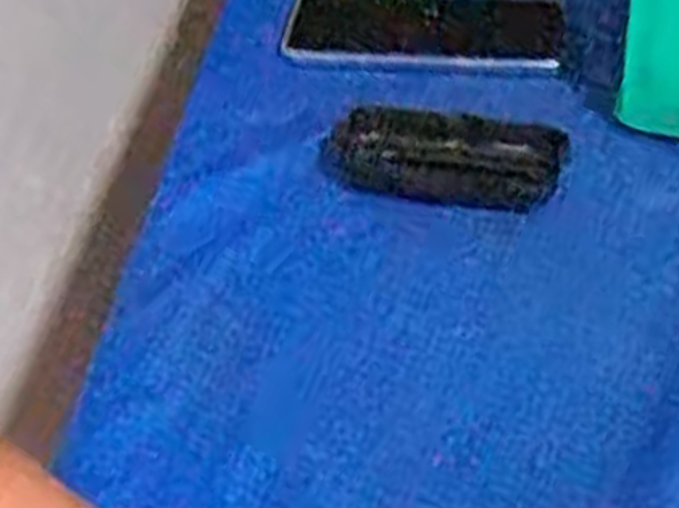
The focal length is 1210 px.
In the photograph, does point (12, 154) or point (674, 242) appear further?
point (12, 154)

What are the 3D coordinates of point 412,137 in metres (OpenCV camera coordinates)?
(0.037, -0.060, 0.619)

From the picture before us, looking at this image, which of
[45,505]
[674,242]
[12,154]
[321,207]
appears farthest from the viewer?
[12,154]

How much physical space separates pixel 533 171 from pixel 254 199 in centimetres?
15.4

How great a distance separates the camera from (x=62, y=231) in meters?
1.226

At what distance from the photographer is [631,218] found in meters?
0.579

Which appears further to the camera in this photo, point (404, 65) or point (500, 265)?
point (404, 65)

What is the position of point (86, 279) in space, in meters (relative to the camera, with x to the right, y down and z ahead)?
(-0.251, 0.025, 1.234)

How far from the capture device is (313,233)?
24.65 inches

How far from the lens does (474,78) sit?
2.157 feet

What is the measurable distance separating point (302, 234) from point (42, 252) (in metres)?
0.651

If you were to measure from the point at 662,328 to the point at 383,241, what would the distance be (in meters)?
0.146

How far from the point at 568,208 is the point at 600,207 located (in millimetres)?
16

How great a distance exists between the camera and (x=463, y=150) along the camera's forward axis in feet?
1.983

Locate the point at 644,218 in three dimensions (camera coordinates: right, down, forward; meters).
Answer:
(0.148, -0.017, 0.579)

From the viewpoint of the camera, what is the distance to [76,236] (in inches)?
48.49

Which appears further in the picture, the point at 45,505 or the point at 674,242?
the point at 674,242

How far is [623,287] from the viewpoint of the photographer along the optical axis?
1.840 feet

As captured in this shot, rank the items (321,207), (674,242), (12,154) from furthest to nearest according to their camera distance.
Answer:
(12,154)
(321,207)
(674,242)

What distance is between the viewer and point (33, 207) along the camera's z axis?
121.8cm

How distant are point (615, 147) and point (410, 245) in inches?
4.52

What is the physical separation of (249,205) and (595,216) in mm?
186

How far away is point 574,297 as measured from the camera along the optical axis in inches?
22.13
